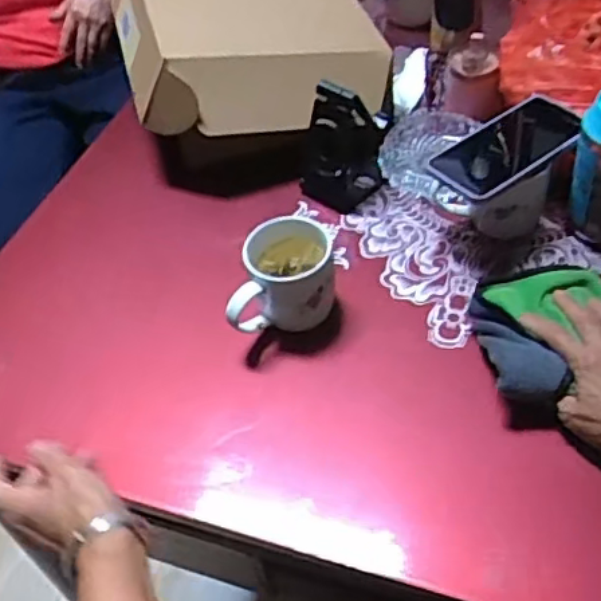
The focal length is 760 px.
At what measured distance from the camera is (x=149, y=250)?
78.1cm

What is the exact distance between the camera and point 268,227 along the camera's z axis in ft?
2.299

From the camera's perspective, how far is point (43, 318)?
0.737 meters

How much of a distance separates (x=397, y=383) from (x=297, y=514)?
0.149m

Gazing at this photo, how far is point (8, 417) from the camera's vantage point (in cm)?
67.9

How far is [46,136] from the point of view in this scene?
4.661 ft

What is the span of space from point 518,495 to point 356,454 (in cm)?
13.5

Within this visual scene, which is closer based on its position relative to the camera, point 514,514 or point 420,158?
point 514,514

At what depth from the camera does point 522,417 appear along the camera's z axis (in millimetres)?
617

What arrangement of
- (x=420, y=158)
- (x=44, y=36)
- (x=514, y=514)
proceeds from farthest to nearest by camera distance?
(x=44, y=36), (x=420, y=158), (x=514, y=514)

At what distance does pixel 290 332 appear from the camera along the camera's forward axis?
71.3cm

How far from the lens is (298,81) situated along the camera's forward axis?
81.8 cm

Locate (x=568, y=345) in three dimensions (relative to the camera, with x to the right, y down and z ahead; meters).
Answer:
(0.215, 0.036, 0.603)

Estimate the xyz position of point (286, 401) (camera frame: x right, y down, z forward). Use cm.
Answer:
(-1.2, 9.0, 67.6)

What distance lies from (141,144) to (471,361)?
0.470 metres

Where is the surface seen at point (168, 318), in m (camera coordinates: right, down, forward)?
(-0.125, 0.017, 0.732)

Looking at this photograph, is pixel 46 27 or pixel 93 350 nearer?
pixel 93 350

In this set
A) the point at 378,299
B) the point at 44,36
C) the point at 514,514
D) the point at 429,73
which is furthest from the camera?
the point at 44,36

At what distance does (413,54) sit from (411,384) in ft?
1.609

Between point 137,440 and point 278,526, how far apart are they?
0.472 feet

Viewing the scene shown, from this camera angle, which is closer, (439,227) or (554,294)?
(554,294)

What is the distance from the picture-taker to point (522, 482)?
1.949 ft

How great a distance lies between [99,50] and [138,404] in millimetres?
927
